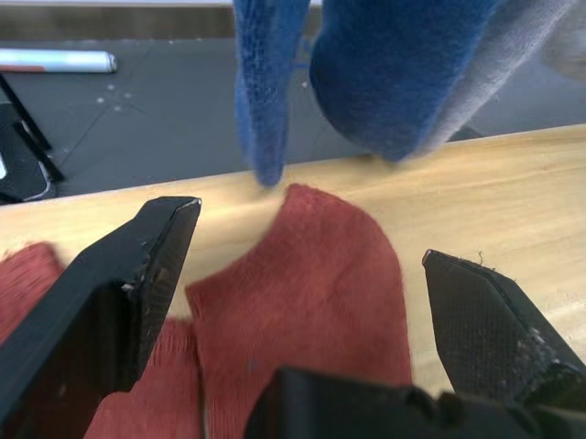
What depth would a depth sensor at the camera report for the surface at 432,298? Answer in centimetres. 10.1
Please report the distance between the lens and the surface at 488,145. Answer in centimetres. 20.0
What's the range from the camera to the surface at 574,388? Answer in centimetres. 6.2
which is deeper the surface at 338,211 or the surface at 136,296 surface at 338,211
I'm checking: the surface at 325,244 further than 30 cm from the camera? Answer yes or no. No
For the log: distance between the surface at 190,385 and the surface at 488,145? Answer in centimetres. 19.4
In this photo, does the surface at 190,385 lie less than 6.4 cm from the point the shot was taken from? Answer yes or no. No
